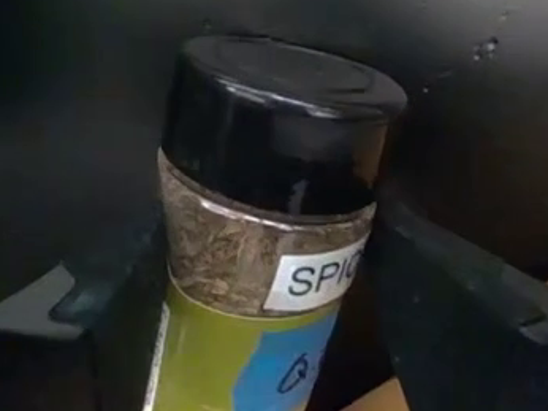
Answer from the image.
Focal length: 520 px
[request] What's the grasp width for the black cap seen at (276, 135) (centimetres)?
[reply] Around 3.8 cm.
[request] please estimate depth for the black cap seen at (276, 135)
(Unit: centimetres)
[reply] Around 8.0 cm.
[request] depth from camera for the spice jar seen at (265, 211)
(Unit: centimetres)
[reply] Around 8.4 cm.
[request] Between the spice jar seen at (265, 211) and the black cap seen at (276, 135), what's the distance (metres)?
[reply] Around 0.013 m.
